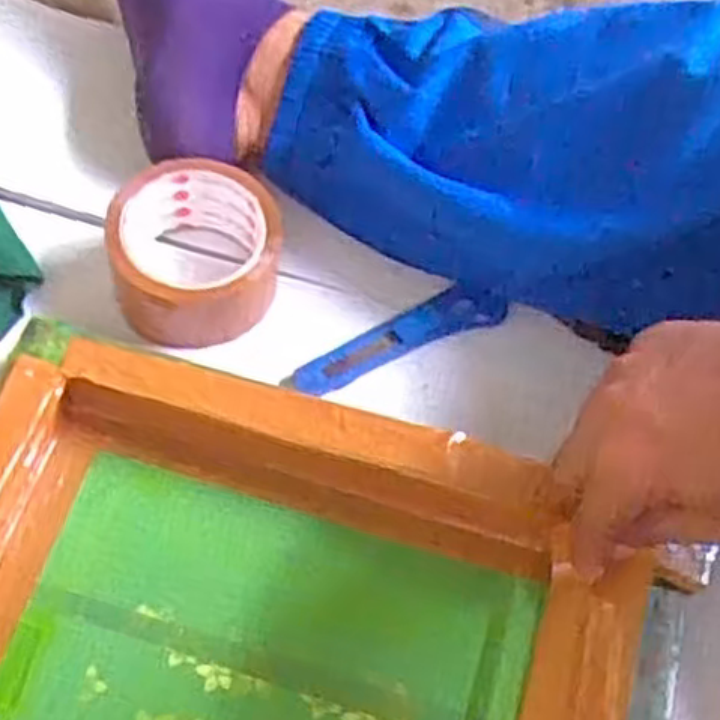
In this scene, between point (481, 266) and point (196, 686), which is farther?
point (481, 266)

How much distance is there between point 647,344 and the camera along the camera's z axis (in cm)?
43.4

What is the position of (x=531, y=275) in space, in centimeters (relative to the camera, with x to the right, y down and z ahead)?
(9.3, -4.5, 56.2)

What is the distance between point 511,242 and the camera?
55.1 centimetres

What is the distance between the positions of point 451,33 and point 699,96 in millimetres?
138

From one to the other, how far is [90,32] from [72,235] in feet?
0.507

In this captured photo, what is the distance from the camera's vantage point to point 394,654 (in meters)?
0.475

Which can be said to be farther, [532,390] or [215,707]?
[532,390]

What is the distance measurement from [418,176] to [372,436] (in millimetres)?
149

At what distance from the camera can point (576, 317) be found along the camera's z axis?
57.6cm

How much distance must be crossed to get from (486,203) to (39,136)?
282 mm

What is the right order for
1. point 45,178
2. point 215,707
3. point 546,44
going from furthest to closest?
1. point 45,178
2. point 546,44
3. point 215,707

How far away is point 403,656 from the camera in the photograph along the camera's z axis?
47.4 cm

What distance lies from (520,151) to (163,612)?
29.9 cm

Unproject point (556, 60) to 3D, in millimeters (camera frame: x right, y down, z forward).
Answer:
(97, -148, 526)

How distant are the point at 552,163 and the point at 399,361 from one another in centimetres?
13.1

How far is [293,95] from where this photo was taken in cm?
59.0

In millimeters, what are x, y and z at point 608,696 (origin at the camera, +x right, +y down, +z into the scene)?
(118, 161, 474)

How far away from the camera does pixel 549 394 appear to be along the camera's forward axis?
57.4 centimetres

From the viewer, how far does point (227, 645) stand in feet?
1.536

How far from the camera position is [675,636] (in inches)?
18.29

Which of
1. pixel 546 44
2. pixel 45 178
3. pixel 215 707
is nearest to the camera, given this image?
pixel 215 707
